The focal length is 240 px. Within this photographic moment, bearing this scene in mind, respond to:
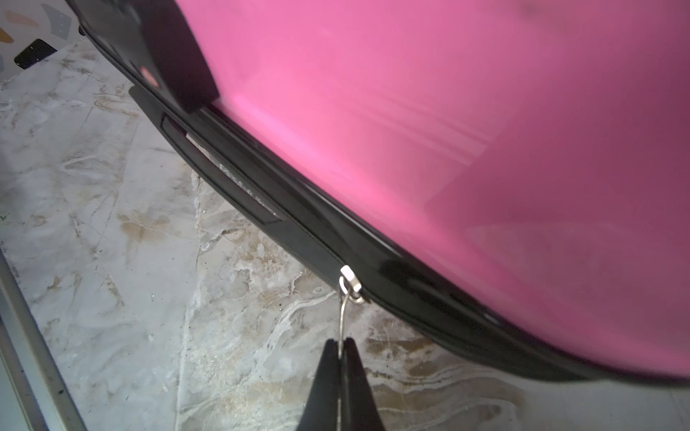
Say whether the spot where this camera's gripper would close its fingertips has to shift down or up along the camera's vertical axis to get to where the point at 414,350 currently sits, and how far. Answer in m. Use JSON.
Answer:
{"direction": "down", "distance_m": 0.045}

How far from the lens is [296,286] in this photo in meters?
0.208

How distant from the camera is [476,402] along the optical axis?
6.61 inches

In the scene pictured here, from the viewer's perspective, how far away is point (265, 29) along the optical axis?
0.060 metres

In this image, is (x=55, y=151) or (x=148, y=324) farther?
(x=55, y=151)

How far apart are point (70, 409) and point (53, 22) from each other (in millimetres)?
578

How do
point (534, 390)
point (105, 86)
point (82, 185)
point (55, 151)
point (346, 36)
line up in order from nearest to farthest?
point (346, 36), point (534, 390), point (82, 185), point (55, 151), point (105, 86)

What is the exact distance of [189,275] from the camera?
21.8 cm

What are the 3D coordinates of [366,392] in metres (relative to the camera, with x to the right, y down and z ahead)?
(0.007, 0.046, 0.067)

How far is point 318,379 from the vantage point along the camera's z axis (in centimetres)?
7.1

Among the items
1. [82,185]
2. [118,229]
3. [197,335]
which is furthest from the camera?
[82,185]

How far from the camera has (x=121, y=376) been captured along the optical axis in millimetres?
190

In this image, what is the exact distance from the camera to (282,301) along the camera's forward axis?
204 mm

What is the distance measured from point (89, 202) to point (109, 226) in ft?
0.142

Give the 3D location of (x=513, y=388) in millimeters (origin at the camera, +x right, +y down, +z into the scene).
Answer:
(122, 114, 170)

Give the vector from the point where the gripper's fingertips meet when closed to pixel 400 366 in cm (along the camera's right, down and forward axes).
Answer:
(4.4, 5.5, 8.4)

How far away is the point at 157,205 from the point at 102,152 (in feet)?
0.376

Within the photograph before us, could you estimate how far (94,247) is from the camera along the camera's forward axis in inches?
9.28

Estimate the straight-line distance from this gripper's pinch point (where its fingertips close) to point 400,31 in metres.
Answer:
0.097

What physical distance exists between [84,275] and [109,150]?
0.143 m

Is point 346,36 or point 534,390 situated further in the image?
point 534,390

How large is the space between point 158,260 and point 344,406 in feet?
0.761

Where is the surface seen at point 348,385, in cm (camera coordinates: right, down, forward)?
(0.2, 4.6, 6.9)

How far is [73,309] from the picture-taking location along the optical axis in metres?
0.213

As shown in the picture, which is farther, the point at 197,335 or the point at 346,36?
the point at 197,335

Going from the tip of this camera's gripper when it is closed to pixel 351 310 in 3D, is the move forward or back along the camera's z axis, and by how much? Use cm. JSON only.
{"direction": "forward", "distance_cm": 10.2}

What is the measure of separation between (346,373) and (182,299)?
197 mm
